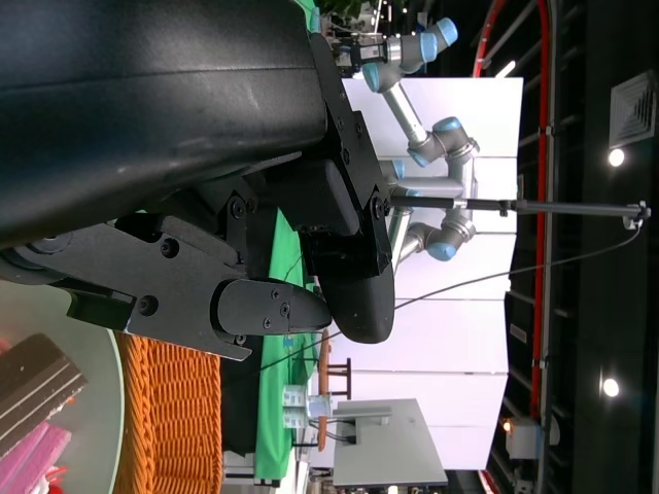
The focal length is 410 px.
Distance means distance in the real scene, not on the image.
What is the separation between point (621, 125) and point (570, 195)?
3.829 ft

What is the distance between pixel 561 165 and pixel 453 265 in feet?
10.307

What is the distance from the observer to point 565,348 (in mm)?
4488

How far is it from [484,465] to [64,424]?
2.643 metres

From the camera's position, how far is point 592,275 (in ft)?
12.606

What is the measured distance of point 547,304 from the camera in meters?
4.569

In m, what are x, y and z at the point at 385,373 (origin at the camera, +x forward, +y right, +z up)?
(2.243, 0.275, -0.697)

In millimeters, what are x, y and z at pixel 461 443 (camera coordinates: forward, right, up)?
(2329, 732, -1138)

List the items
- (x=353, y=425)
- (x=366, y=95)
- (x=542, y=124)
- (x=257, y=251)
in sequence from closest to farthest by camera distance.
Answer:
(x=257, y=251) < (x=353, y=425) < (x=366, y=95) < (x=542, y=124)

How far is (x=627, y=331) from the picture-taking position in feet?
11.085

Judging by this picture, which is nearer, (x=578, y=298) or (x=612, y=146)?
(x=612, y=146)

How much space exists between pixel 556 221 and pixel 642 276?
1537mm

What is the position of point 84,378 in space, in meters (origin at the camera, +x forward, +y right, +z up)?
(0.228, -0.144, -0.075)

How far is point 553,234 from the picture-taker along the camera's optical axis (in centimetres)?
466.1

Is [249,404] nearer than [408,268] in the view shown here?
Yes

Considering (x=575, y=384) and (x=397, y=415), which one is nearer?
(x=397, y=415)

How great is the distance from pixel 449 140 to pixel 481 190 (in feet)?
1.545

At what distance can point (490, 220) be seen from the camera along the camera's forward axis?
2112 mm

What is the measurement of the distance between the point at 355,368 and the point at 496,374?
2.563ft

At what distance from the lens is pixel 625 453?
3.434m

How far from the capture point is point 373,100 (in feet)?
6.724

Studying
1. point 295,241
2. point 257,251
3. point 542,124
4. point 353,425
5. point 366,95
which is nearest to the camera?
point 257,251

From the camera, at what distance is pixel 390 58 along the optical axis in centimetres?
113.0
